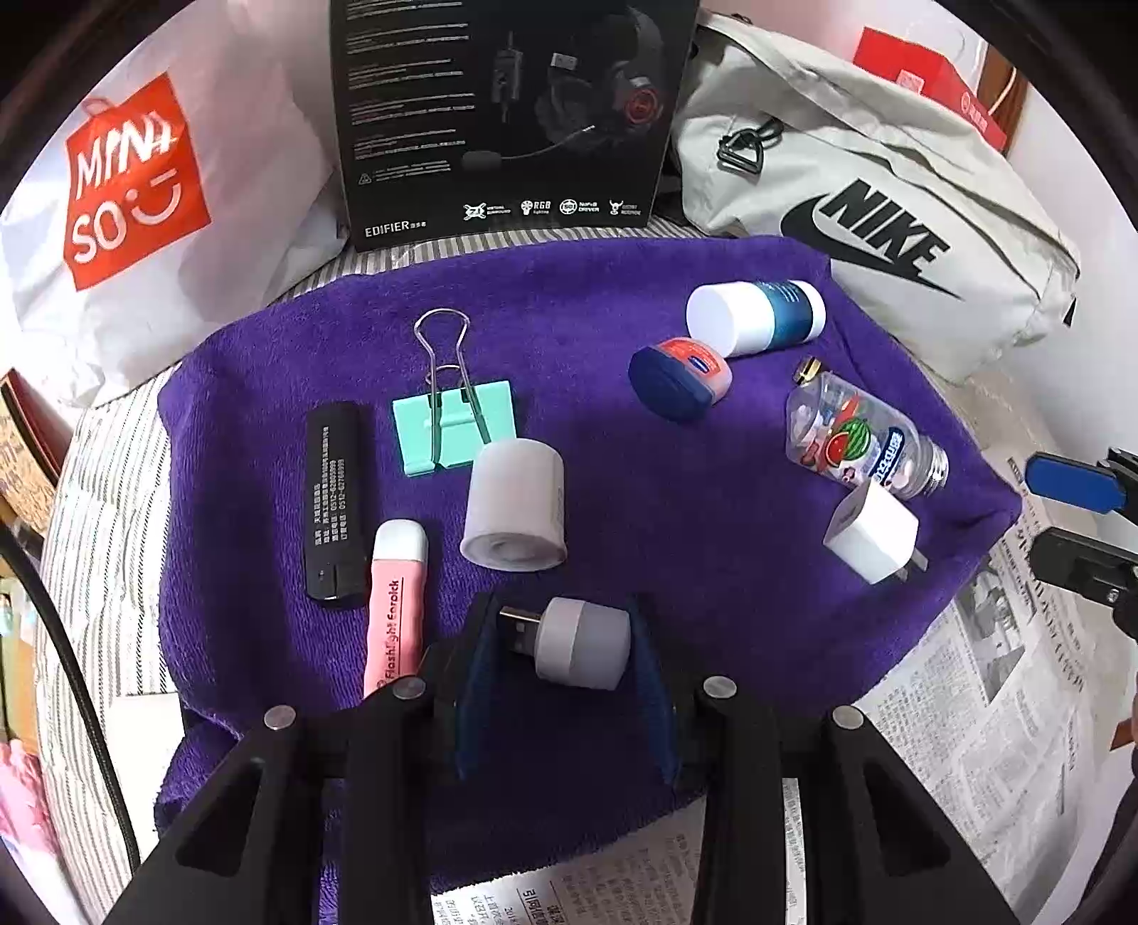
Would shifting the blue-and-white bottle at (754, 317) a little to the left in the picture bring it closer to the grey cylinder at (514, 506) there?

yes

Splitting the image with a vertical line between the pink flashlight at (395, 598) and the small grey USB night-light at (570, 641), is the small grey USB night-light at (570, 641) in the right or left part?

right

The blue-and-white bottle at (754, 317) would end up on which side, left or right, if the picture were turned through 180°?

left

Using a heat-style depth colormap where near is light and far is dark, would the small grey USB night-light at (570, 641) or the blue-and-white bottle at (754, 317) be the darker patch? Answer the small grey USB night-light at (570, 641) or the blue-and-white bottle at (754, 317).

the blue-and-white bottle

Scanning this photo from bottom to top, which do you reach first, the blue-and-white bottle at (754, 317) or the pink flashlight at (395, 598)?

the pink flashlight

Scanning sideways across the image, starting from which edge, right or left, would the pink flashlight at (395, 598) turn up later?

right

